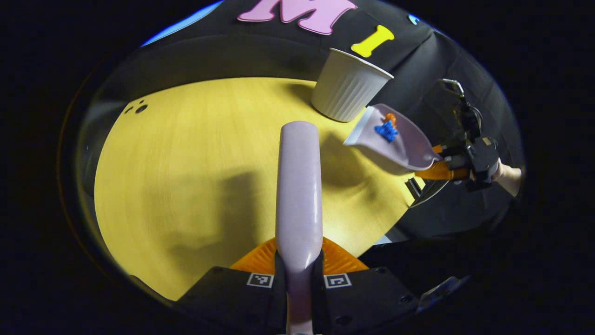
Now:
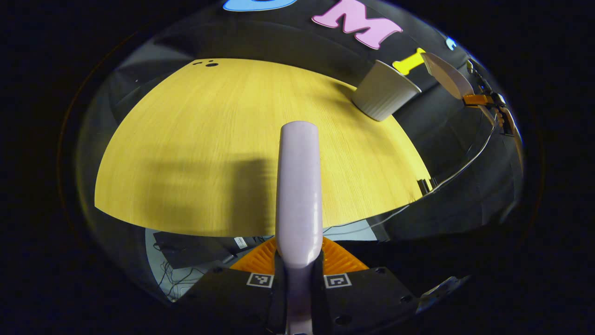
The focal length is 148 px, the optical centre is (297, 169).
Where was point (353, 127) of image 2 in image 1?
hidden
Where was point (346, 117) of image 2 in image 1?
hidden
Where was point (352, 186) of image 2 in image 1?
hidden
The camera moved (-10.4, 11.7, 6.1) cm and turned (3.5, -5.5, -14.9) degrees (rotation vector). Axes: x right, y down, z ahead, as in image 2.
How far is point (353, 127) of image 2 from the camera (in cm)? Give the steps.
Match in image 1: hidden, so can't triangulate
Depth ≈ 37.4 cm
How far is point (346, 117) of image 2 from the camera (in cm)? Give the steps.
Match in image 1: hidden, so can't triangulate
Depth ≈ 38.9 cm
